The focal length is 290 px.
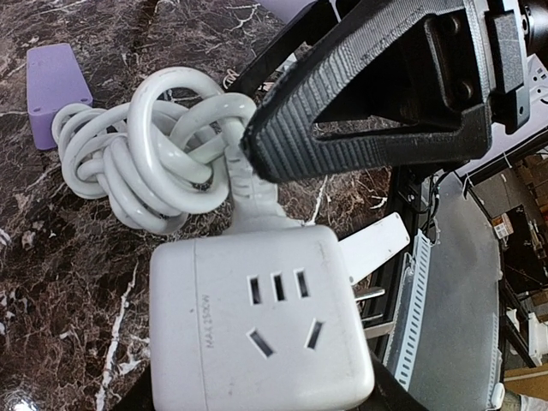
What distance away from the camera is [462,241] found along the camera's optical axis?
1.841 feet

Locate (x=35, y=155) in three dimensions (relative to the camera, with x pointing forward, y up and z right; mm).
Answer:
(209, 47, -212)

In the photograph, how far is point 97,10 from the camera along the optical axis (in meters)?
0.309

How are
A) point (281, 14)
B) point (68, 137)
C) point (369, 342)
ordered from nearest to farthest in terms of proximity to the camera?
point (68, 137), point (369, 342), point (281, 14)

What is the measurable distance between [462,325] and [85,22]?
0.794 m

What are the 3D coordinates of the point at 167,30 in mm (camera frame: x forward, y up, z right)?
(359, 257, -145)

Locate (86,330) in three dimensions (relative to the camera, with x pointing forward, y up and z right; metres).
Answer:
(0.183, -0.095, -0.139)

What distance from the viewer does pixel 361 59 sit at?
0.064 m

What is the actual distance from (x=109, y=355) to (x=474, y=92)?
10.39 inches

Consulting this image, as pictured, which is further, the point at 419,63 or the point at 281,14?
the point at 281,14

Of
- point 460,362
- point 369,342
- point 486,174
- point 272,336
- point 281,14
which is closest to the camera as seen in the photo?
point 272,336

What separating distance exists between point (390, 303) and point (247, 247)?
350 mm

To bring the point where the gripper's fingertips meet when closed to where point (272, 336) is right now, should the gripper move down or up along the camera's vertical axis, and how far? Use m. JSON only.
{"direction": "up", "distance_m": 0.022}

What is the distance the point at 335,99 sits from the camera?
133 millimetres

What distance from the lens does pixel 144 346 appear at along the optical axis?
202 mm

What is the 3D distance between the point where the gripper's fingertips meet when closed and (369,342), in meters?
0.283

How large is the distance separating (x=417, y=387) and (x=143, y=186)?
10.5 cm

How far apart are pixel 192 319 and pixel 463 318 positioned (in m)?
0.579

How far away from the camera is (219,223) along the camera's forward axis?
0.283 metres

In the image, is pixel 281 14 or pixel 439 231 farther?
pixel 281 14

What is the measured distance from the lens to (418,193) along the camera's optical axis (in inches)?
19.52

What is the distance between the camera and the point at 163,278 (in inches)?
2.98

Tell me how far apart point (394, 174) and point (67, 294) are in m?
0.513

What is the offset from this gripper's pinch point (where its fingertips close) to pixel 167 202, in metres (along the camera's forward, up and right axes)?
(0.004, 0.055, -0.036)

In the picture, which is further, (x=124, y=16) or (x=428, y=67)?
(x=124, y=16)

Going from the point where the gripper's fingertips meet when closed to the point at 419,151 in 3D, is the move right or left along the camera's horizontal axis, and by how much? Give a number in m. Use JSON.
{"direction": "right", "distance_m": 0.043}

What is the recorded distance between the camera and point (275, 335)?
0.068m
